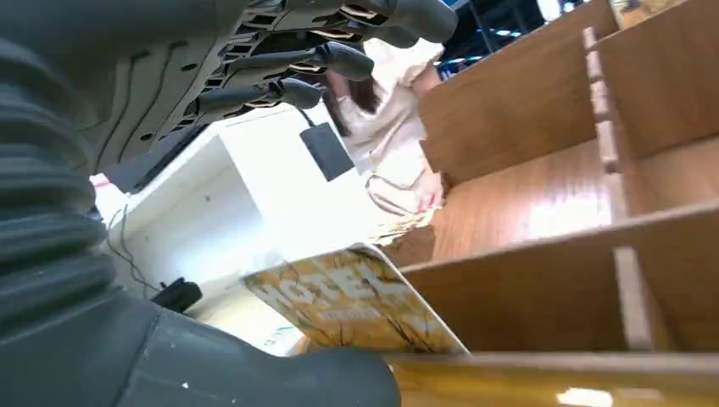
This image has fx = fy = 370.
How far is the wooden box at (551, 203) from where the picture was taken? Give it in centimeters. 16.6 cm
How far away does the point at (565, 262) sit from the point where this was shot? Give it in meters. 0.091 m
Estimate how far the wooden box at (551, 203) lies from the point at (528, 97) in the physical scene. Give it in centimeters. 6.0 cm
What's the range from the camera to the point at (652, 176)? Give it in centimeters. 14.1 cm
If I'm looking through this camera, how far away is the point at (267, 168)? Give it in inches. 19.2 in
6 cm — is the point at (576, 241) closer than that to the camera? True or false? false
